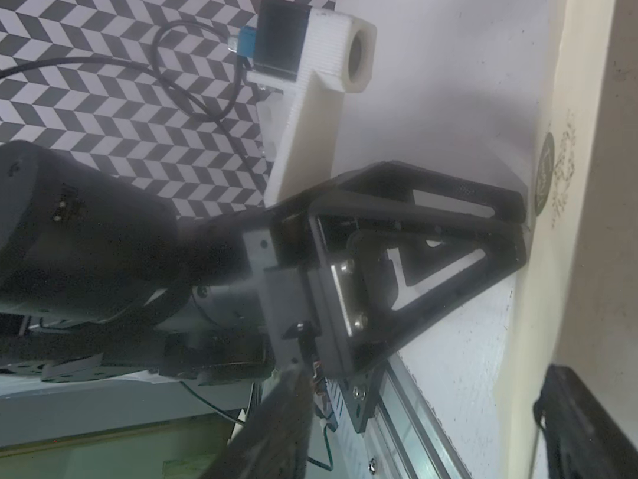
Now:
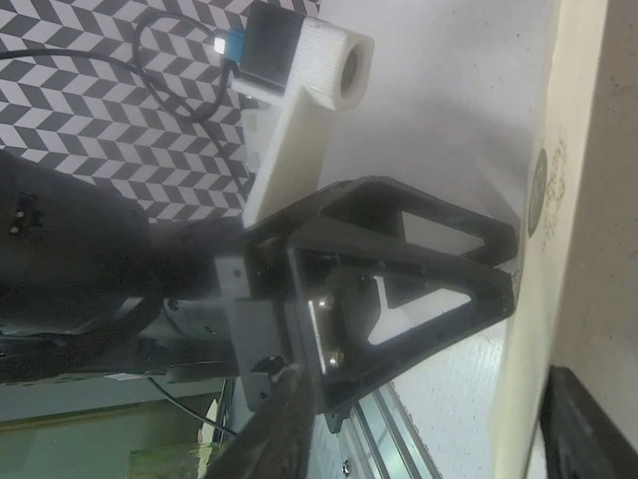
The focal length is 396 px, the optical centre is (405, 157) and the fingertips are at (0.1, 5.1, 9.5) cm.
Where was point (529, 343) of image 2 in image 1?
[541, 312]
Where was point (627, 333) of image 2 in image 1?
out of view
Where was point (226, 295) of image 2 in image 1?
[254, 267]
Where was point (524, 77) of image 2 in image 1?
[530, 72]
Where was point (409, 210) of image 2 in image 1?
[420, 188]
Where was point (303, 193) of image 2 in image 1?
[319, 179]
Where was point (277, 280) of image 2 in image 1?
[301, 250]
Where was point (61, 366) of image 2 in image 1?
[101, 346]
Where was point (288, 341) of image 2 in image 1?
[314, 306]
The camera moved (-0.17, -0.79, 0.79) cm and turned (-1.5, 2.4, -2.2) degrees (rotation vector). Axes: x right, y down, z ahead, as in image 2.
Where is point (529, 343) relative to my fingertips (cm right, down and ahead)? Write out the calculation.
In image 1: (541, 312)
Lens distortion: small
Corrected for the turn = (541, 312) rotated by (1.5, -2.4, 2.2) degrees = (516, 303)
Disparity in y = 303 - 343 = -40 px
Pixels from centre = 303 - 157 = 146 px
Depth = (focal length * move down - pixels from centre * move ahead) / disparity = (396 * (-0.79) - 146 * 0.79) / (-40) = (-312.84 - 115.34) / (-40) = -428.18 / (-40) = 10.7 cm
Right of the camera ≈ 3.3 cm
Down from the camera ≈ 4.7 cm
From the fingertips = (right, down, depth) - fingertips = (3.3, 4.7, 10.7) - (0.1, 5.1, 9.5) = (3.2, -0.4, 1.2) cm
If I closed now, would that point be between the fingertips? maybe
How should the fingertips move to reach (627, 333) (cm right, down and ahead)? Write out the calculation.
In image 1: out of view, so can't triangulate
Depth by eye ≈ 14.1 cm
Right of the camera ≈ 7.9 cm
Down from the camera ≈ 5.8 cm
From the fingertips = (right, down, depth) - fingertips = (7.9, 5.8, 14.1) - (0.1, 5.1, 9.5) = (7.8, 0.7, 4.6) cm
If I closed now, would that point be between the fingertips? no
